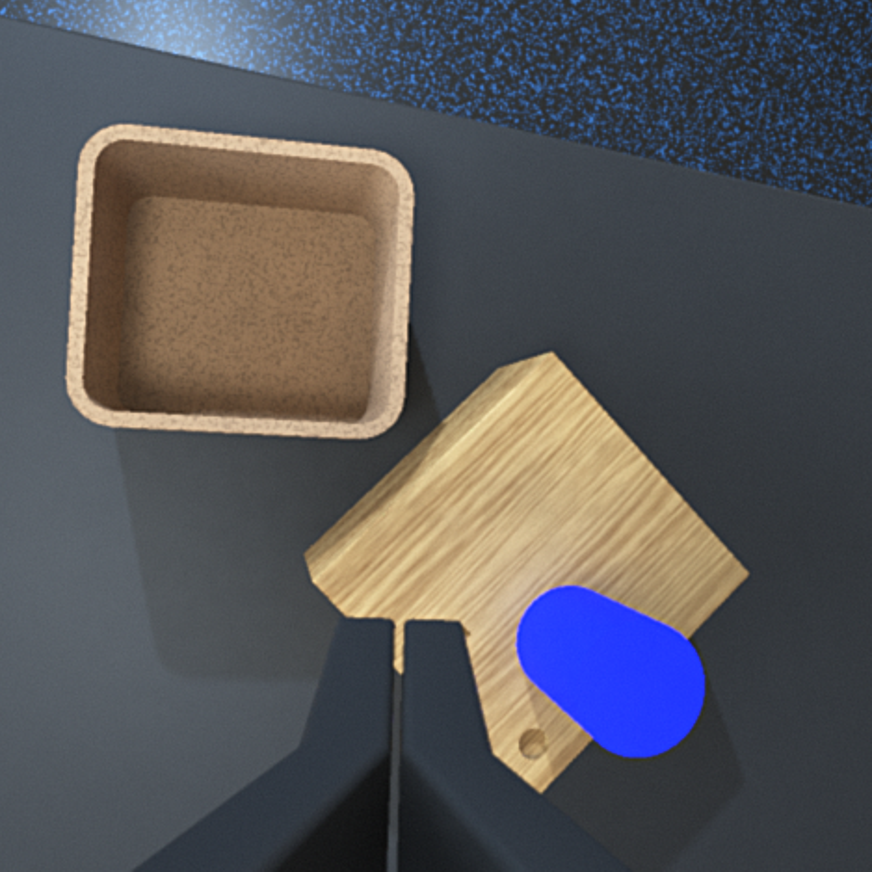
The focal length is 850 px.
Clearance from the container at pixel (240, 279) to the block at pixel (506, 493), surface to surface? About 21 millimeters.
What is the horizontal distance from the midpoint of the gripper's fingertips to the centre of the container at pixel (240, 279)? About 91 millimeters.
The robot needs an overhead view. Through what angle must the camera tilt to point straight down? About 11 deg.
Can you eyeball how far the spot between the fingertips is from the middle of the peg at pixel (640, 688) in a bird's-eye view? About 97 millimeters.
